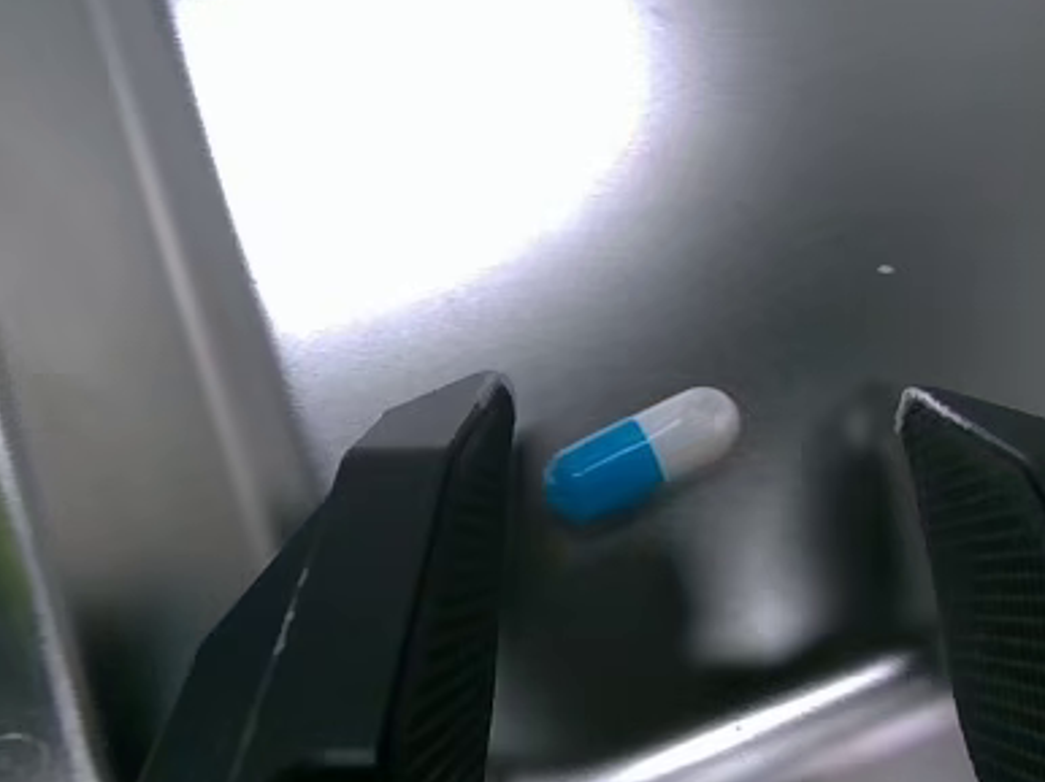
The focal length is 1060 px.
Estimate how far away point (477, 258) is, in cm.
11.7
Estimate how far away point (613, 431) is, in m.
0.113
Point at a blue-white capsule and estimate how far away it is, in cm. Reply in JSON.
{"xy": [602, 477], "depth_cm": 11.0}
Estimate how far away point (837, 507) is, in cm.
11.3
